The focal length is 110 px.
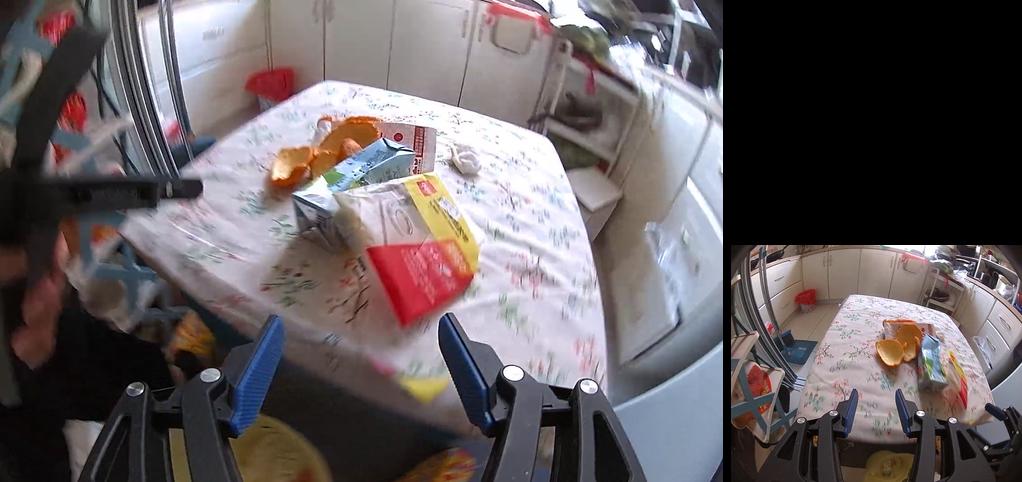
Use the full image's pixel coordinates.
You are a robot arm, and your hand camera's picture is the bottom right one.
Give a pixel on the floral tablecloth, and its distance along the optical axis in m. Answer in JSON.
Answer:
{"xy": [847, 361], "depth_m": 0.213}

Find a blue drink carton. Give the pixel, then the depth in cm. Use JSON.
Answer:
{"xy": [931, 365], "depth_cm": 18.6}

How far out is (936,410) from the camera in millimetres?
171

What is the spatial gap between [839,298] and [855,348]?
1289 millimetres

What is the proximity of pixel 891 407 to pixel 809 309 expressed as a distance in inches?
55.41

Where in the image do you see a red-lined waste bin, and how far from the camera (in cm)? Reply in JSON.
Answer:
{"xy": [806, 300], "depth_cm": 93.0}

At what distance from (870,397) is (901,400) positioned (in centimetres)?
8.7

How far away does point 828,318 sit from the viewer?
1.035 metres

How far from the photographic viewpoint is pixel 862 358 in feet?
0.738

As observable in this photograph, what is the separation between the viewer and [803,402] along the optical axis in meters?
0.149

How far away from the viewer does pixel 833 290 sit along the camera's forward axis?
1078mm

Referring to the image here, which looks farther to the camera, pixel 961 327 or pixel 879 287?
pixel 879 287

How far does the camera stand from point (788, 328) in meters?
0.894

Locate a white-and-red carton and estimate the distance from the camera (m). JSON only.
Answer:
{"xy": [893, 328], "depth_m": 0.262}

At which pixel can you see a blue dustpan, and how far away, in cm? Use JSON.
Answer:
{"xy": [798, 350], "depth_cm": 66.3}

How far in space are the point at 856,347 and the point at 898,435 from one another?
19.0 cm

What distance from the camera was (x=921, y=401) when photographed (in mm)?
181

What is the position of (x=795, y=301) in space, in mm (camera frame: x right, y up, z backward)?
(-949, 732, -908)

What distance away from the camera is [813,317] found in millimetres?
1030

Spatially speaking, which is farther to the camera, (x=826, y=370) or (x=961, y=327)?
(x=961, y=327)

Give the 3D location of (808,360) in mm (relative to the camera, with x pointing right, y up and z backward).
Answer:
(-483, 26, -705)

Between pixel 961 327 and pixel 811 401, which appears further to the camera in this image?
pixel 961 327

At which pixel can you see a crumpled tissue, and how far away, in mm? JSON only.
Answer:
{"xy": [940, 334], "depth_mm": 307}
